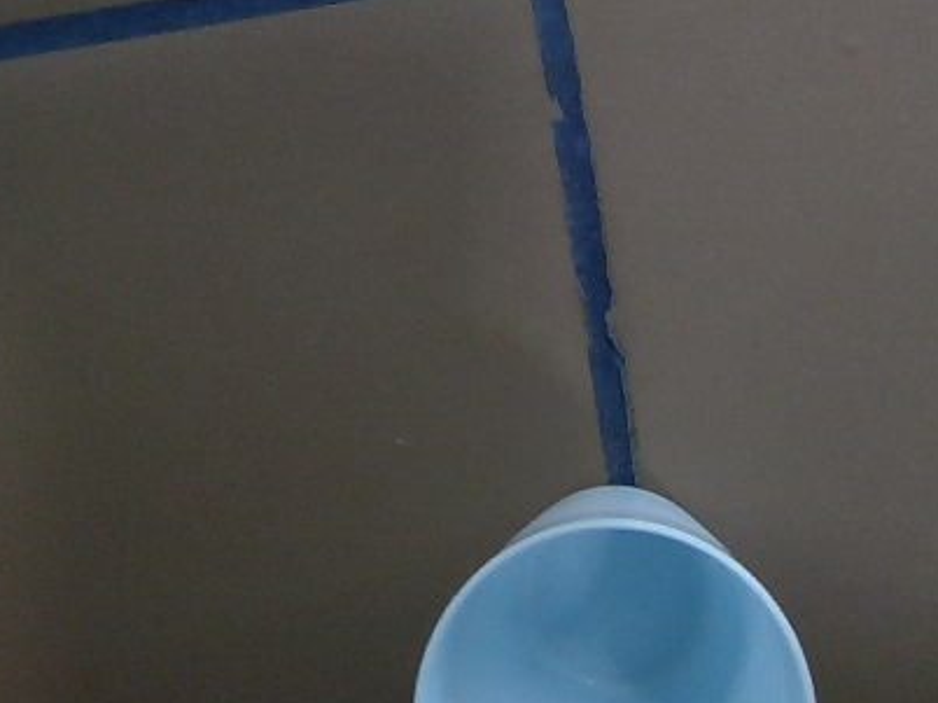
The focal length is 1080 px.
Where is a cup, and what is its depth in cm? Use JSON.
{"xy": [617, 624], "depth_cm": 28.0}
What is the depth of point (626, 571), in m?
0.280
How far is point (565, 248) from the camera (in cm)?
29.3
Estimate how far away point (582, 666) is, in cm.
27.7
